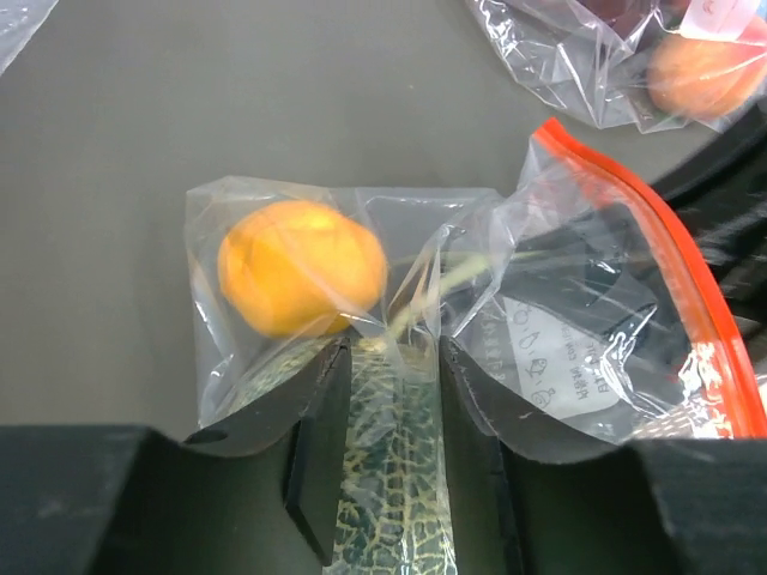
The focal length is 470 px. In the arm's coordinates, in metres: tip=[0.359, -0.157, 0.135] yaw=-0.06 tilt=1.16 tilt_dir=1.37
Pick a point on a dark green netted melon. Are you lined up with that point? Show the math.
Dark green netted melon: pixel (390, 479)
Spot straight below the gripper: (386, 351)
Gap right in the image ≈ -0.002 m
Gap up in the image ≈ -0.039 m
Image right, in the arm's axes = (cos(yaw), sin(yaw)) = (cos(-0.06), sin(-0.06)) = (0.998, -0.060)
Image up, in the arm's axes = (-sin(yaw), cos(yaw)) = (0.060, 0.998)
Move = gap right × image right + gap up × image up = -0.002 × (0.998, -0.060) + (-0.039) × (0.060, 0.998) = (-0.004, -0.039) m
Target = tip + move = (0.359, -0.157) + (-0.004, -0.039) = (0.355, -0.196) m
Length of the move = √((-0.004)² + (-0.039)²) = 0.039 m
Lined up (within 0.02 m)? 0.039 ≥ 0.02, so no
